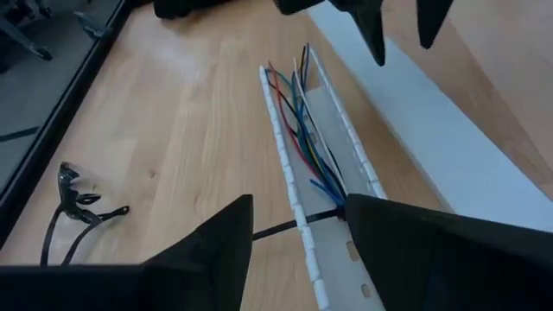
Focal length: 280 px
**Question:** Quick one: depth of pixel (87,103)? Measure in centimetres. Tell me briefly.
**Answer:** Roughly 39.2 cm from the viewpoint.

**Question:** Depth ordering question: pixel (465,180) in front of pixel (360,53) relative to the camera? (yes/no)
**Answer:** Yes

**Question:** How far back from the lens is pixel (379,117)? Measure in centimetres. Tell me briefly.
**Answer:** 23.9 cm or so.

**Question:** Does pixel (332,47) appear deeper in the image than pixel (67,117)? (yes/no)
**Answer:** No

